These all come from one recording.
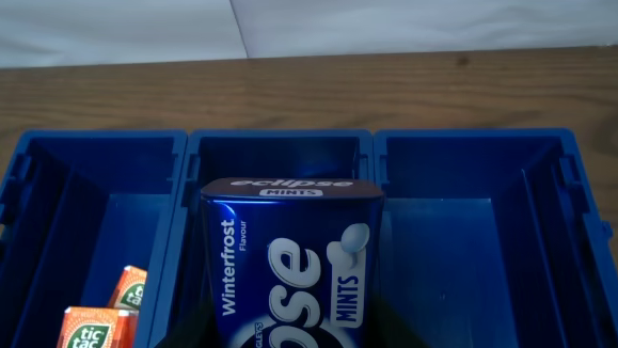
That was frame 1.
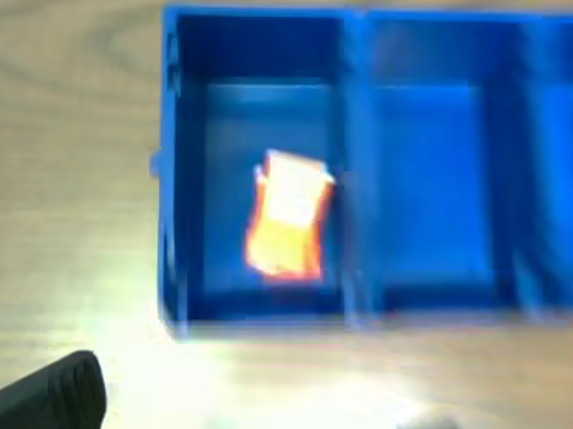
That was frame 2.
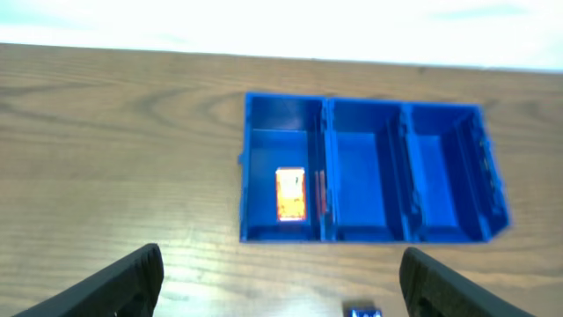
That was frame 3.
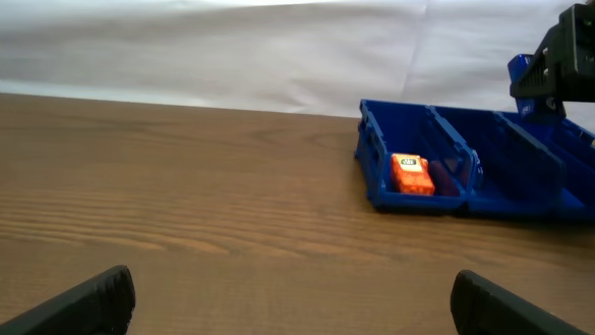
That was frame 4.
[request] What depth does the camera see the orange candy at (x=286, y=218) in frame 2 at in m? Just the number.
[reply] 0.288
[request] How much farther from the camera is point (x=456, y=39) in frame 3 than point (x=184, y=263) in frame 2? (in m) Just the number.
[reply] 0.152
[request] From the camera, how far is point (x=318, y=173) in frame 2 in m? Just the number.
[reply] 0.295
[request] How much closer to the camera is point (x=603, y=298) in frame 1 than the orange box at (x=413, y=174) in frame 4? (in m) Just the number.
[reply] 0.238
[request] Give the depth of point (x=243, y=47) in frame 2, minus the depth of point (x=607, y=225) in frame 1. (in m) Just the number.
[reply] 0.131
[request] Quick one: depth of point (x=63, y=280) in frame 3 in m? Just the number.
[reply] 0.318
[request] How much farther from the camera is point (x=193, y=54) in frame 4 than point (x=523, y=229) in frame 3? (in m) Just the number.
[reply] 0.155
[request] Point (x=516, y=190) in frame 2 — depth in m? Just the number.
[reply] 0.273
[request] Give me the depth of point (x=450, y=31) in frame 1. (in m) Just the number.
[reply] 0.280
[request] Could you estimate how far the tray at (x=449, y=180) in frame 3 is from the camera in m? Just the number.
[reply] 0.405
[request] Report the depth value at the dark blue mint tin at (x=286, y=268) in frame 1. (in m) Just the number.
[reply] 0.068
